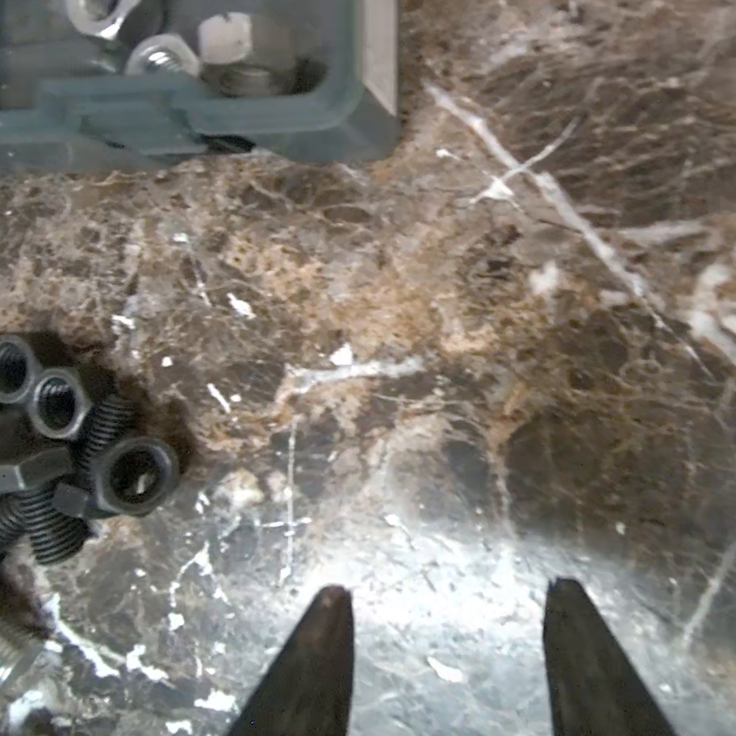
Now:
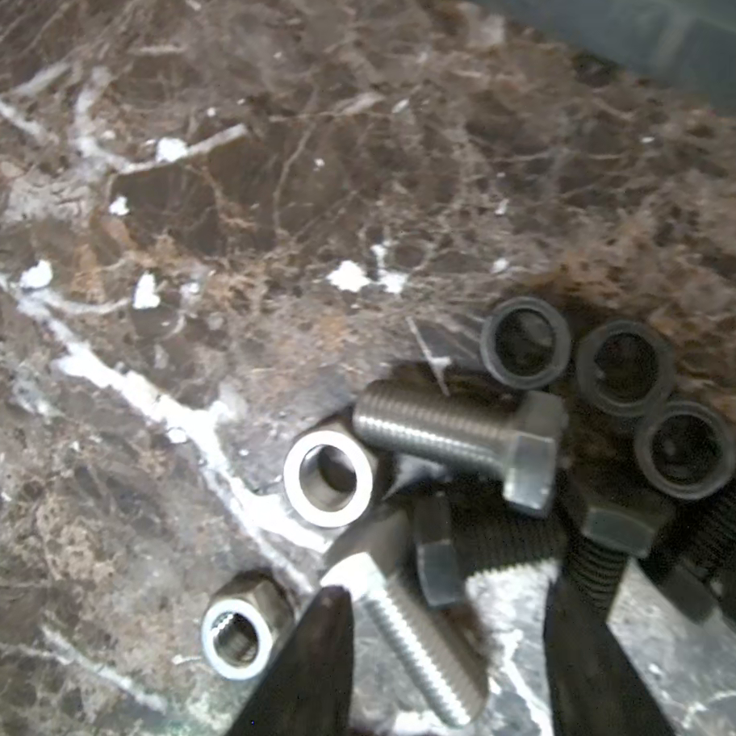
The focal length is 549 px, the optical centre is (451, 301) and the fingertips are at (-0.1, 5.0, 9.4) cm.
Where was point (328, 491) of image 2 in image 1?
out of view
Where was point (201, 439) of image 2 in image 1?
out of view
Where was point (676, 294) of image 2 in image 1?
[58, 302]
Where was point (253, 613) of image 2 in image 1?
out of view
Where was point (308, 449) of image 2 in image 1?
out of view
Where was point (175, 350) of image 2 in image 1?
out of view
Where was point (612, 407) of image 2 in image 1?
[9, 399]
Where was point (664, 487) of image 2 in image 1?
[55, 435]
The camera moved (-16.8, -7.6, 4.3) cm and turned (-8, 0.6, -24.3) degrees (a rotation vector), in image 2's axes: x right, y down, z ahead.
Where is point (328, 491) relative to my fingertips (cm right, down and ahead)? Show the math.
Match in image 1: out of view, so can't triangulate
Depth by eye ≈ 14.4 cm
Right of the camera ≈ -3.3 cm
Down from the camera ≈ 4.7 cm
Offset = (right, down, depth) − fingertips = (-3.3, 4.7, 14.4) − (-0.1, 5.0, 9.4) = (-3.2, -0.3, 5.0) cm
Between the fingers? no
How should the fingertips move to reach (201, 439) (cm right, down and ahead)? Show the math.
Match in image 1: out of view, so can't triangulate
Depth by eye ≈ 15.7 cm
Right of the camera ≈ -7.2 cm
Down from the camera ≈ 3.7 cm
Offset = (right, down, depth) − fingertips = (-7.2, 3.7, 15.7) − (-0.1, 5.0, 9.4) = (-7.1, -1.3, 6.3) cm
Between the fingers? no
